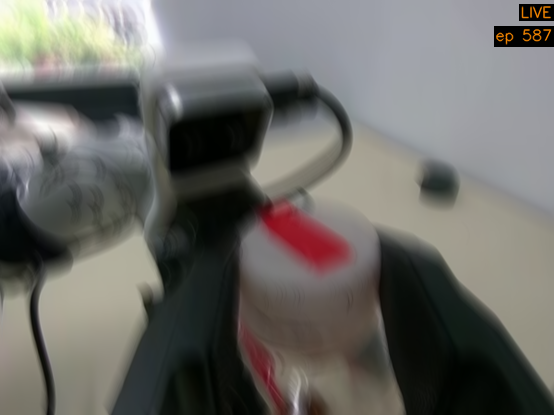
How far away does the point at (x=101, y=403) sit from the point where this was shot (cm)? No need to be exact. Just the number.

31

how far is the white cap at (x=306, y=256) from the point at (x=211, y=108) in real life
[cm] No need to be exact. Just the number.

7

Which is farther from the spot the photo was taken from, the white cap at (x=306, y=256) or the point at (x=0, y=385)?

point at (x=0, y=385)

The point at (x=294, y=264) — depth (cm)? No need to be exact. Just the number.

9

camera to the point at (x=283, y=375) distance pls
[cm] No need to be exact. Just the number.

11

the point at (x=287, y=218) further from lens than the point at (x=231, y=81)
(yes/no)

No.

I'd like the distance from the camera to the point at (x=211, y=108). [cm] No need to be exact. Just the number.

13

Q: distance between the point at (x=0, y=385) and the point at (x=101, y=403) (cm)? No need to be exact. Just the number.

10

